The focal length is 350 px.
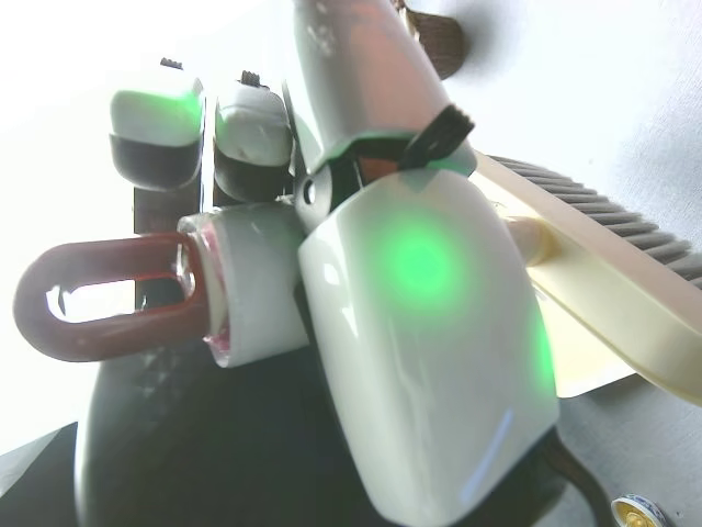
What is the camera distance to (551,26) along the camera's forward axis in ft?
0.730

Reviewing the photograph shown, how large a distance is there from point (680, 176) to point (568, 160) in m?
0.069

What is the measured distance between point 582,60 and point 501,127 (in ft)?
0.247

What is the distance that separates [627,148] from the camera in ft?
0.691

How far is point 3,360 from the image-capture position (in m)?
0.372

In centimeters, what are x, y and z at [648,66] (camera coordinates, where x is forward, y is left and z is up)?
(18.6, -16.9, 12.4)

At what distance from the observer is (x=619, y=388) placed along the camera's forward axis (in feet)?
0.900

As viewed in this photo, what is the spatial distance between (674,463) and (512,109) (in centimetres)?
30.6

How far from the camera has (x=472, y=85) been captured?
11.55 inches

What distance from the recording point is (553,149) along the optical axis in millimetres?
252

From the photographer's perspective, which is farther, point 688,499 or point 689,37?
point 688,499

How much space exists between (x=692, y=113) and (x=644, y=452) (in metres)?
0.259

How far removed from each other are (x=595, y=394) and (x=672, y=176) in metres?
0.191

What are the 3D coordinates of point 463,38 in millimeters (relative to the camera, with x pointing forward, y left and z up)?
(284, -93, 205)

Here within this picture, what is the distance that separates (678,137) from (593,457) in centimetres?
28.6

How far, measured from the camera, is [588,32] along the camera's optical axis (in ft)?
0.673

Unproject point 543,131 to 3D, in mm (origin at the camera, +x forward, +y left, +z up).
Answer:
(253, -142, 113)

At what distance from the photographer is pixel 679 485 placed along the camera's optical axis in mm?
257

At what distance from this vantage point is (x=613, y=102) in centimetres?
20.8

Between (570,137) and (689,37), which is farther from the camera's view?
(570,137)

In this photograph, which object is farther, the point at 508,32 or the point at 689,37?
the point at 508,32
